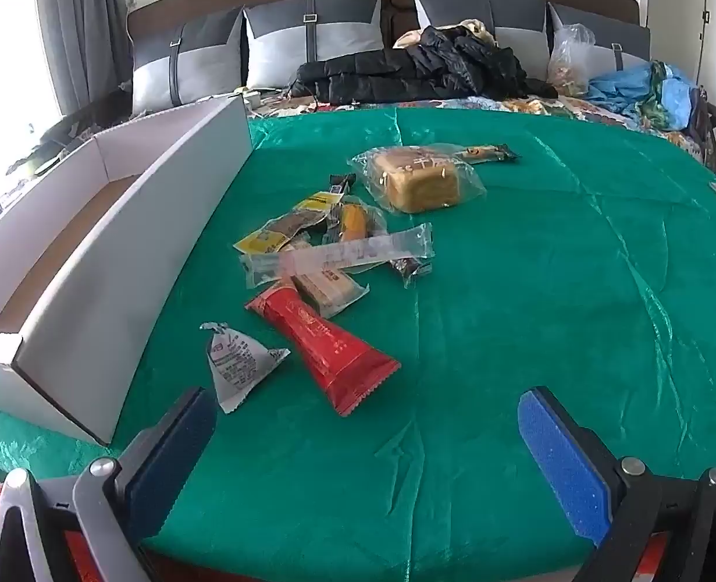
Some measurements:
<question>The surface at (584,400) — depth?</question>
<answer>Roughly 19.3 cm from the viewpoint.</answer>
<question>Nearer to camera: the surface at (605,206), or the surface at (432,117)?</question>
<answer>Should be the surface at (605,206).</answer>
<question>I want the one farther from the camera, the surface at (102,525) or the surface at (166,7).</question>
<answer>That would be the surface at (166,7).</answer>
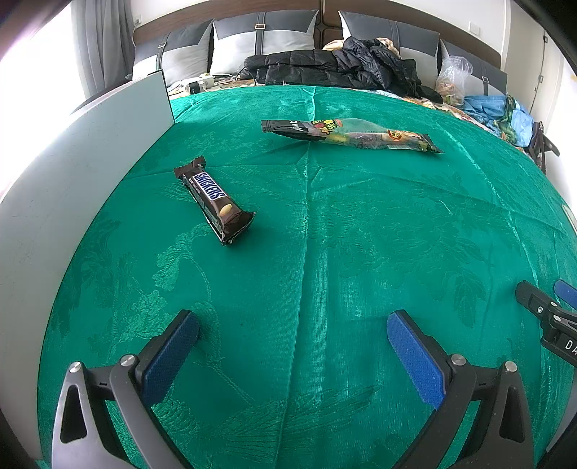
<question>The surface at (233,79) — depth?</question>
<answer>Roughly 73.4 cm from the viewpoint.</answer>
<question>Nearer to camera: the surface at (177,74), or the surface at (164,294)?</question>
<answer>Should be the surface at (164,294).</answer>
<question>I want the one farther from the camera, the surface at (421,202) or the surface at (338,395).</question>
<answer>That would be the surface at (421,202).</answer>
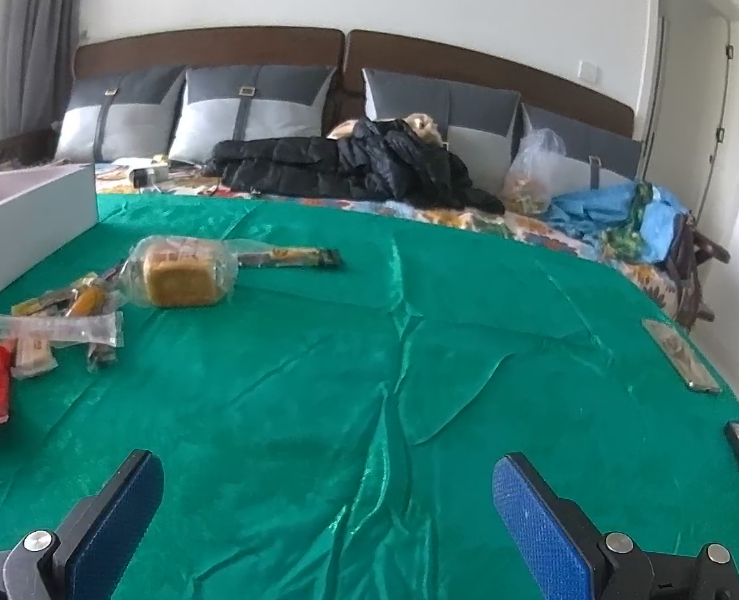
<question>The surface at (66,504) — depth?</question>
<answer>Roughly 16.5 cm from the viewpoint.</answer>
<question>Nearer to camera: the surface at (248,142), or the surface at (449,322)?</question>
<answer>Should be the surface at (449,322).</answer>
<question>I want the one farther from the camera, the surface at (200,254) or the surface at (266,24).</question>
<answer>That would be the surface at (266,24).</answer>
